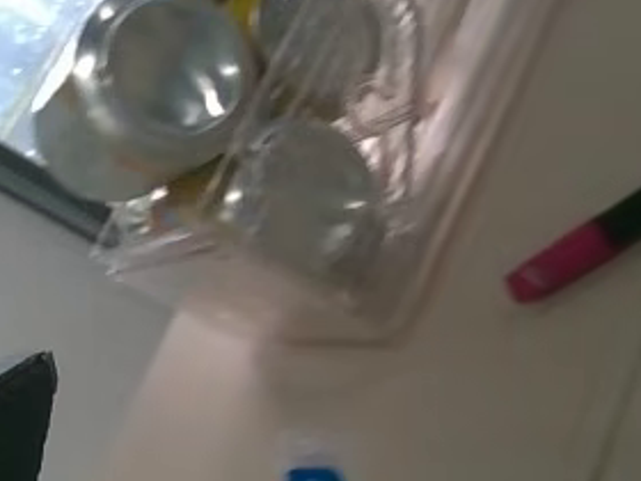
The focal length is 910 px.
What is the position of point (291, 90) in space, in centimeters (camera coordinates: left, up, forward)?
(0.9, 4.7, 29.0)

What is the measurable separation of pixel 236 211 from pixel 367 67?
0.077m

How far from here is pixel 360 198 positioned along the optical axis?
0.313m

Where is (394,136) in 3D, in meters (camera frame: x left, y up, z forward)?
(-0.026, 0.036, 0.324)

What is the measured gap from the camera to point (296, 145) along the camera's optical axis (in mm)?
290

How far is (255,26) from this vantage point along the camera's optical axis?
300 millimetres

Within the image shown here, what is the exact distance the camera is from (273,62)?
284mm

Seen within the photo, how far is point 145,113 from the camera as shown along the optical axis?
275 millimetres

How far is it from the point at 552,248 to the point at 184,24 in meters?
0.129

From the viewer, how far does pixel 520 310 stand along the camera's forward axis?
0.244 metres

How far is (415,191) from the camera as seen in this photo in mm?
317

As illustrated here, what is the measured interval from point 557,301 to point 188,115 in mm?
121

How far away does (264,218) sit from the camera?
0.283 metres

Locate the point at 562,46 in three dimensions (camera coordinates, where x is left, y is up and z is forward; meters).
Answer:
(-0.076, 0.061, 0.298)

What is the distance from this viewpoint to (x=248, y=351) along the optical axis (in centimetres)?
39.6
